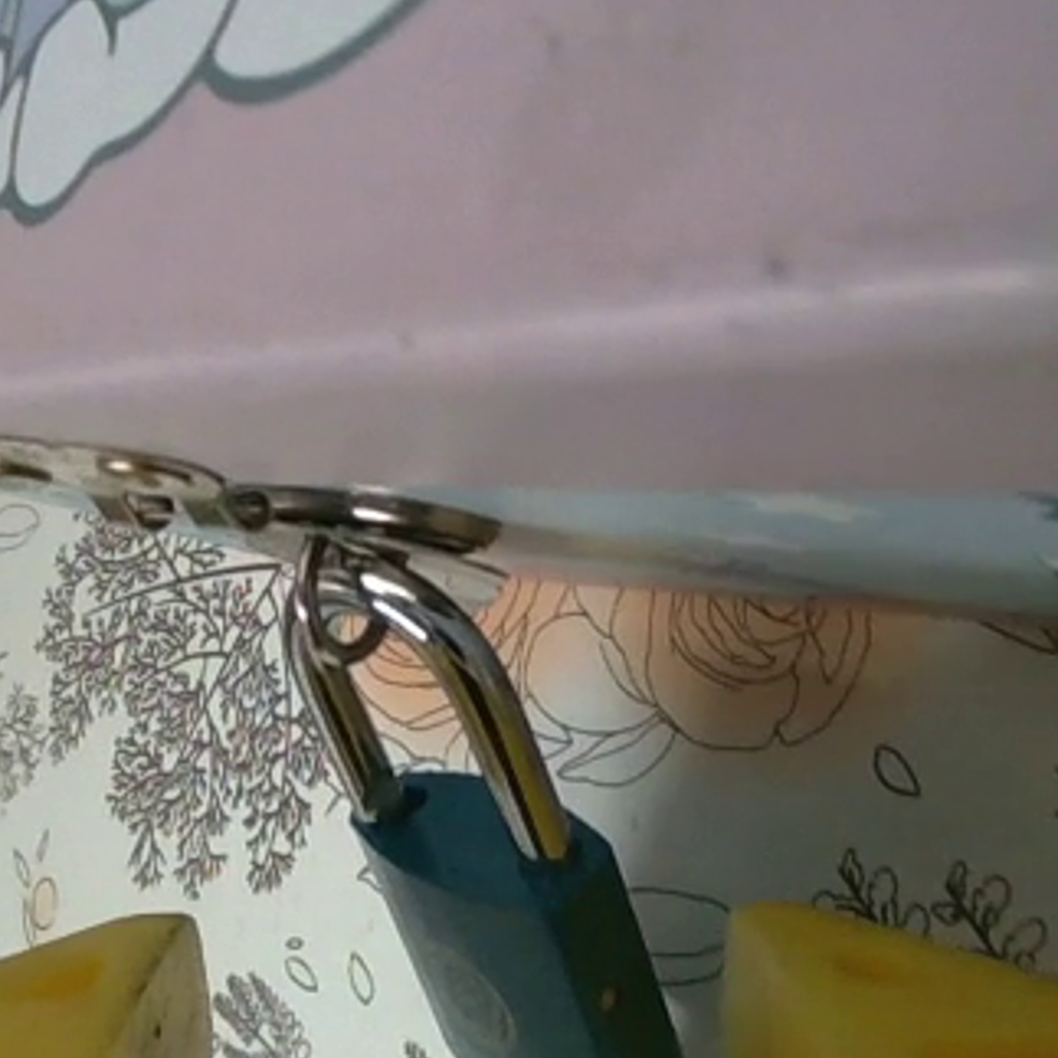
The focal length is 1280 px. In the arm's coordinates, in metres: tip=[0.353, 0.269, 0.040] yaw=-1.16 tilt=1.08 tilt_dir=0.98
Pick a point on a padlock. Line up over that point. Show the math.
Padlock: pixel (525, 958)
Spot straight below the gripper: (471, 968)
Gap right in the image ~ 0.006 m
Gap up in the image ~ 0.001 m
Image right, in the arm's axes = (cos(yaw), sin(yaw)) = (cos(-1.16), sin(-1.16)) = (0.399, -0.917)
Image up, in the arm's axes = (-sin(yaw), cos(yaw)) = (0.917, 0.399)
Move = gap right * image right + gap up * image up = 0.006 * (0.399, -0.917) + 0.001 * (0.917, 0.399) = (0.003, -0.005) m
Target = tip + move = (0.353, 0.269) + (0.003, -0.005) = (0.356, 0.264) m
Distance to move = sqrt(0.003**2 + (-0.005)**2) = 0.006 m
Already lined up (within 0.02 m)? 0.006 < 0.02, so yes
